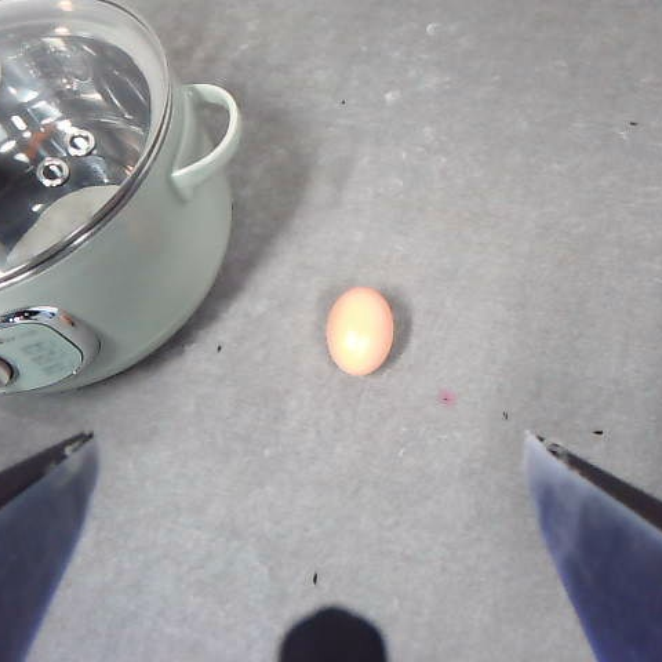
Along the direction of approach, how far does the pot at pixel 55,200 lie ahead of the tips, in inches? Estimated 15.0 in.
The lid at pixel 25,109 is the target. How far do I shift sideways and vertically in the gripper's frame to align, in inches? Shift 8.2 in left and 2.3 in up.
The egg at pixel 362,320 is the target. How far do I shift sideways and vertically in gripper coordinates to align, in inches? Move the gripper 0.9 in right and 2.4 in down.
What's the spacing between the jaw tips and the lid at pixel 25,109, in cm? The gap is 40.7 cm.
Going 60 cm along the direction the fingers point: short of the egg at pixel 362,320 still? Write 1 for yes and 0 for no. 0
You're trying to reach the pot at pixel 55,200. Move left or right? It's left for the pot at pixel 55,200.
